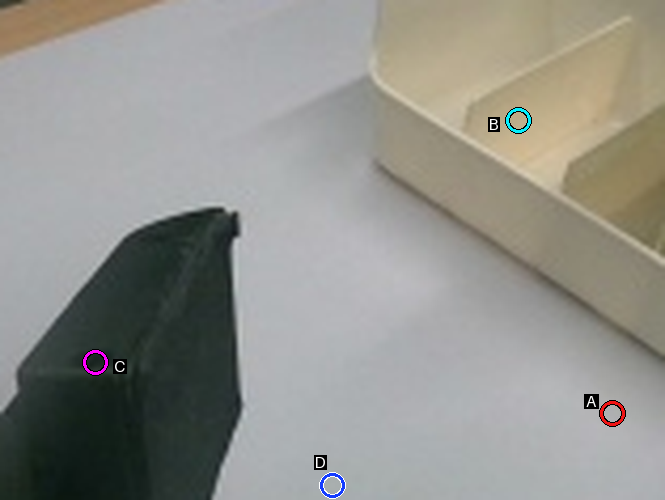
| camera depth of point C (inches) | 3.1 |
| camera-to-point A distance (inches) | 13.4 |
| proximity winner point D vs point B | point D |
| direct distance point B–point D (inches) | 7.8 |
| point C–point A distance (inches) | 11.7 |
